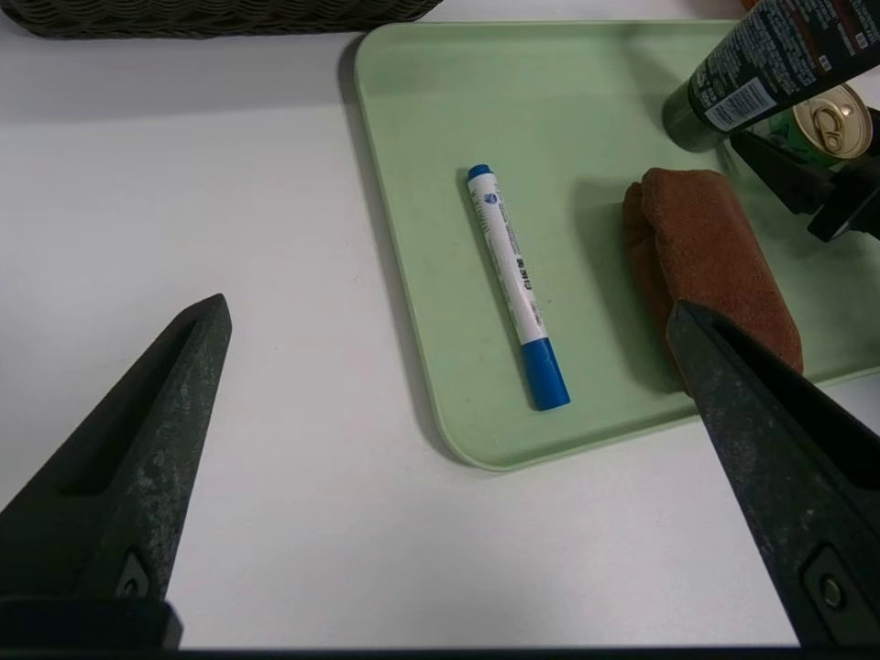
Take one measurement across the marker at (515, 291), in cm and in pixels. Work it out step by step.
Actual span ≈ 14.2 cm
Endpoints: (474, 167), (554, 407)
Apparent span = √((554 - 474)² + (407 - 167)²) = 253 px
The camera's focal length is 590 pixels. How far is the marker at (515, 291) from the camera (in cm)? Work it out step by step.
Distance = focal length × actual span / apparent span = 590 × 14.2 / 253 = 33.1 cm
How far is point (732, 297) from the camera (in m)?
0.31
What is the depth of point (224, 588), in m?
0.27
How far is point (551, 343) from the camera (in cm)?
32.7
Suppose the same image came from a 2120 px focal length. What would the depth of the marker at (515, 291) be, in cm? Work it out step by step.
Distance = focal length × actual span / apparent span = 2120 × 14.2 / 253 = 119.0 cm
